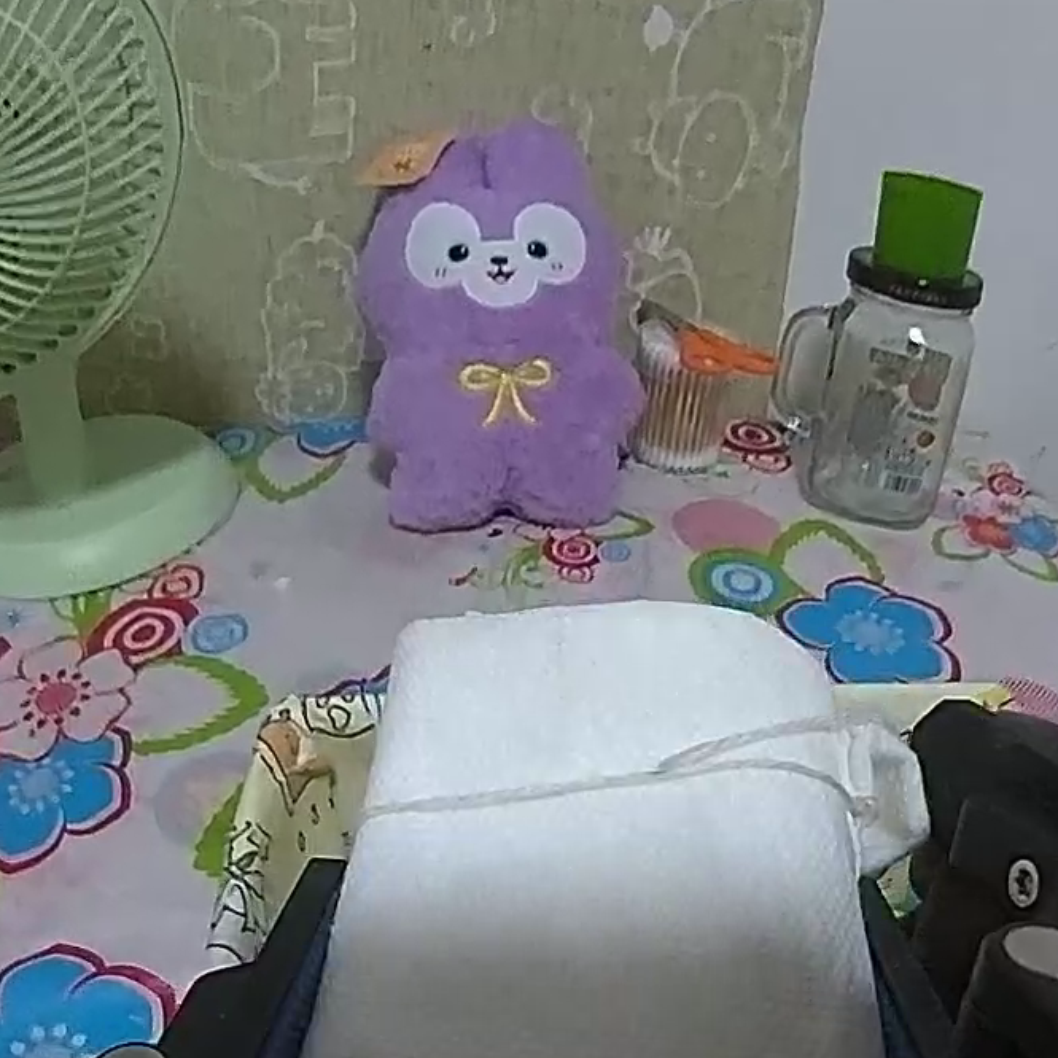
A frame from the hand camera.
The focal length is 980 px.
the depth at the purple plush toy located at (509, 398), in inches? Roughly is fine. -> 18 in.
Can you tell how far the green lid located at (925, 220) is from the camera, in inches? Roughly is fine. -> 17 in.
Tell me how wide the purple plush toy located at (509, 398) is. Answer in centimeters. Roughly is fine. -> 12 cm.
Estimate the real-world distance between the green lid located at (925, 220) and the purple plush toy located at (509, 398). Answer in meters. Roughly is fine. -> 0.22 m.
